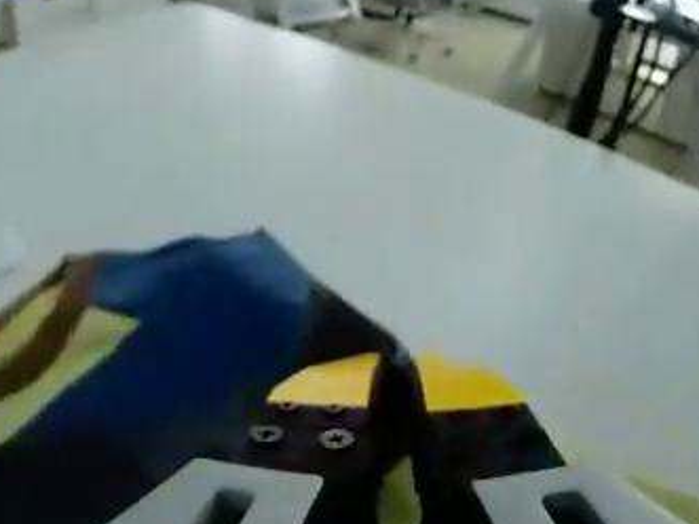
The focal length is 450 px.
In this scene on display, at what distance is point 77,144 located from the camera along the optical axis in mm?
337

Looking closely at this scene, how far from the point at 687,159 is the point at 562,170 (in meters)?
2.381

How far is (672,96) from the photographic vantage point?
1.818 meters

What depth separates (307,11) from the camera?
6.618 ft

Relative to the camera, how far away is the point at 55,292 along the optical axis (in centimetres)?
20.9

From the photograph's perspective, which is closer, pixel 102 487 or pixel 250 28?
pixel 102 487

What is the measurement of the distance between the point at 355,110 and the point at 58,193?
0.898 feet

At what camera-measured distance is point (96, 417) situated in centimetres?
16.6

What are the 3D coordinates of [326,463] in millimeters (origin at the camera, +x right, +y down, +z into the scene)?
(-5, 36, 74)

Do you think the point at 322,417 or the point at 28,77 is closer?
the point at 322,417

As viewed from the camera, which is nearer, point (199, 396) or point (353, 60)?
point (199, 396)

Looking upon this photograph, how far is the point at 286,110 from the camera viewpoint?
0.397m

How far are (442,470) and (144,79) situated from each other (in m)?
0.516

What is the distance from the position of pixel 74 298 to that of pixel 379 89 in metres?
0.358

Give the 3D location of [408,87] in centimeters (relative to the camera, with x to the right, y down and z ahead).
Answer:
(6.3, -18.6, 45.2)

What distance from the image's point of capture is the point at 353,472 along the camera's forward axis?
2.83 inches

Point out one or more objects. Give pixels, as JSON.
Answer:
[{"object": "yellow collar", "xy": [17, 345]}]

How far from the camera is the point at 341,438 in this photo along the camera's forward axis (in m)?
0.081
